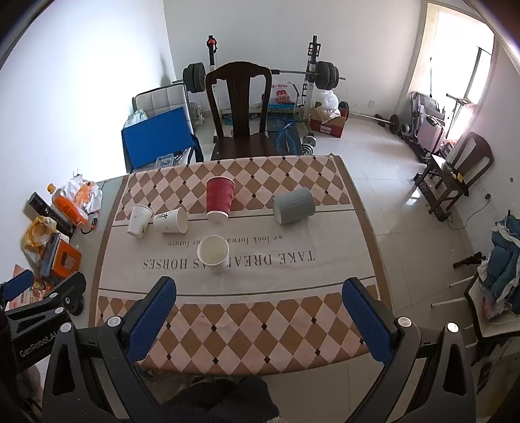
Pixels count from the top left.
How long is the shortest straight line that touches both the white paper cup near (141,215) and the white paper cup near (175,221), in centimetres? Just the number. 3.6
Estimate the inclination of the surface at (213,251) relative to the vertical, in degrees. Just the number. 60
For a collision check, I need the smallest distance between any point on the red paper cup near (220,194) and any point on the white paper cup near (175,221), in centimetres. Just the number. 7.1
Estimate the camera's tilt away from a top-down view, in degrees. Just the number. 35
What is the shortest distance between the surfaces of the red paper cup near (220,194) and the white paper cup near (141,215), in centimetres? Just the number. 19.2
